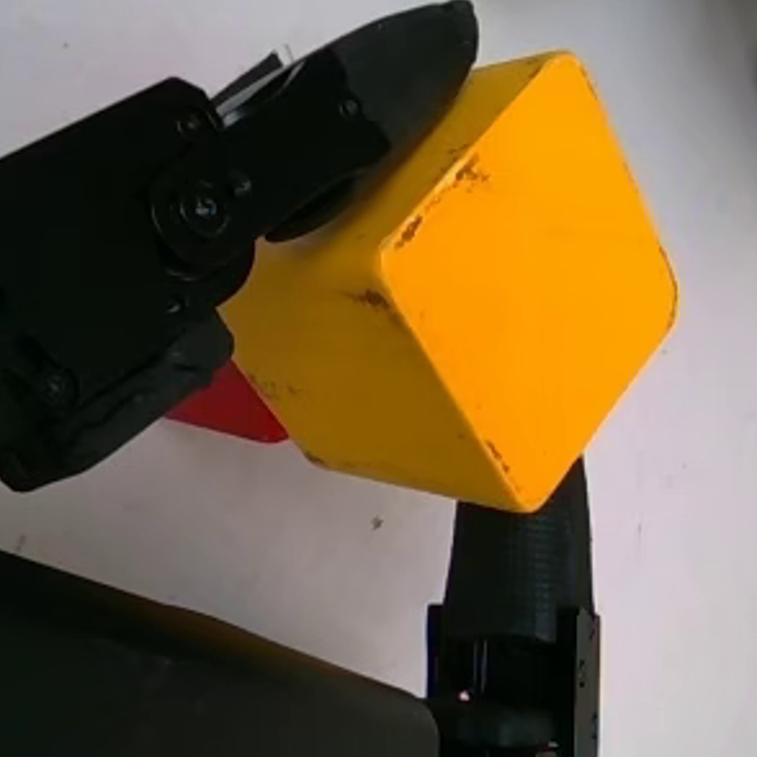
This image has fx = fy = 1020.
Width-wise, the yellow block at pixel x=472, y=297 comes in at 68 millimeters.
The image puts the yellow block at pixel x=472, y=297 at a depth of 129 millimeters.
